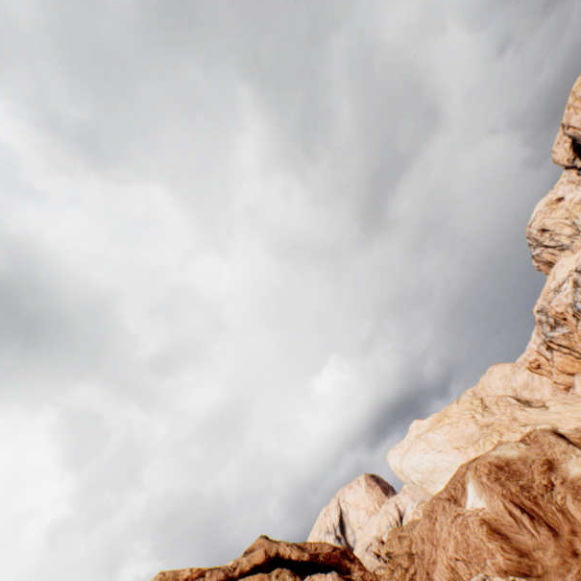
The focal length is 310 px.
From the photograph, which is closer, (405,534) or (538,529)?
(538,529)

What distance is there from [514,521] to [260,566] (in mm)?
23367

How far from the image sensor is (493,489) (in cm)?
1835

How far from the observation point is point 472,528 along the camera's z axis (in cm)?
1745

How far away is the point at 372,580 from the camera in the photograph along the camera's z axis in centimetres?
2997

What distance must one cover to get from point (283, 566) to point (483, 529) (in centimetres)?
2189

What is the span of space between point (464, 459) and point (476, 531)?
12.3 meters

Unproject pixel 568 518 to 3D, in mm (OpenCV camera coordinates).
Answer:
(15127, 12401, 16205)

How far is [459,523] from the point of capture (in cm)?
1814

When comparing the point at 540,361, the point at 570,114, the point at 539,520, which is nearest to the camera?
the point at 539,520

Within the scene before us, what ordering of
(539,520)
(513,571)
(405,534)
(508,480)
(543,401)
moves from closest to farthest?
(513,571) → (539,520) → (508,480) → (405,534) → (543,401)

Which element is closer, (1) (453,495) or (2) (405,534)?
(1) (453,495)

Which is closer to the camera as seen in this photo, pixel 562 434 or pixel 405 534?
pixel 562 434

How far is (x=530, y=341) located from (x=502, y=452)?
4540 centimetres

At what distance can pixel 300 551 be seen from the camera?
3035cm

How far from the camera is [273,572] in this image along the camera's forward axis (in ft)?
91.7

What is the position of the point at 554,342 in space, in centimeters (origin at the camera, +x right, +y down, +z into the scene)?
(4193, 827, 4775)

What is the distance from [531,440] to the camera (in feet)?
67.9

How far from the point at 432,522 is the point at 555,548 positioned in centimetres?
692

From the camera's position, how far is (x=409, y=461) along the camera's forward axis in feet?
105

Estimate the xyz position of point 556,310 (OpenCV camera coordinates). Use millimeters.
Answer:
(39359, 3033, 44581)

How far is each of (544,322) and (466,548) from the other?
1842 inches

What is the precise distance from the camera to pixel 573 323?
130ft
